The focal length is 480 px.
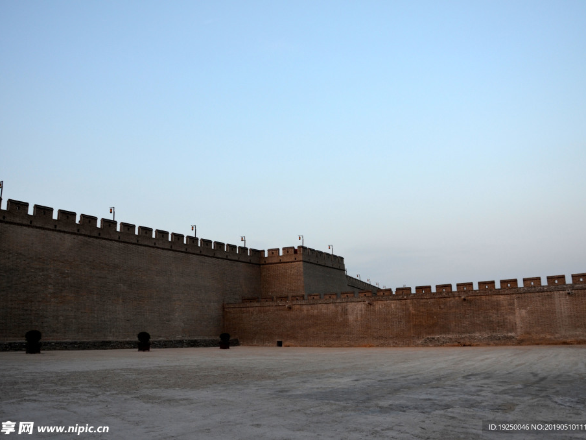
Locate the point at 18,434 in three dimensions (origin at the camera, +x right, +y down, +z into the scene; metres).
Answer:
(-2.61, 2.04, 4.65)

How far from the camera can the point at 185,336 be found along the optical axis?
2860 cm

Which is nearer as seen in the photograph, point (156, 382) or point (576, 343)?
point (156, 382)

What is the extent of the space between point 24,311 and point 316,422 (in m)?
20.4

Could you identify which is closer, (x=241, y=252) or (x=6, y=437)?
(x=6, y=437)

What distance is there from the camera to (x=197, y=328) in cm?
2950

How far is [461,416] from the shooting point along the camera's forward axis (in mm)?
5310

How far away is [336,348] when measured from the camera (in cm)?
2581

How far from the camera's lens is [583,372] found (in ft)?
31.3

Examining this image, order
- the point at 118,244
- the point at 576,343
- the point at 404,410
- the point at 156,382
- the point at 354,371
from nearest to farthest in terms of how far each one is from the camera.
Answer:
the point at 404,410 < the point at 156,382 < the point at 354,371 < the point at 576,343 < the point at 118,244

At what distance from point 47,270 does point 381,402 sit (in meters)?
20.8

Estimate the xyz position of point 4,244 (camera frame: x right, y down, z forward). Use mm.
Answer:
(-12654, 1072, 21499)

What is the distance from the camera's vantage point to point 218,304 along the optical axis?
31.4m

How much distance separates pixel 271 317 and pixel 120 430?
83.7 feet

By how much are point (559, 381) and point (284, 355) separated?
11171 mm

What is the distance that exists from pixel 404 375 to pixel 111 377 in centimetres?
574

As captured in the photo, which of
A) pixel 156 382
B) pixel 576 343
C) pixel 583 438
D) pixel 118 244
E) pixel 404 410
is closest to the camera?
pixel 583 438

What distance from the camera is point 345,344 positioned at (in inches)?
1070

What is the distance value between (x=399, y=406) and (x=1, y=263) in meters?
20.7

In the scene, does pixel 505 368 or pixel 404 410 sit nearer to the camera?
pixel 404 410

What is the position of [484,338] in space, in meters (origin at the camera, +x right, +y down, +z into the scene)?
(9.41, 5.82, 23.49)

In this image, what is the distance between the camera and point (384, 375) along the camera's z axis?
31.5ft

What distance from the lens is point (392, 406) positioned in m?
5.92
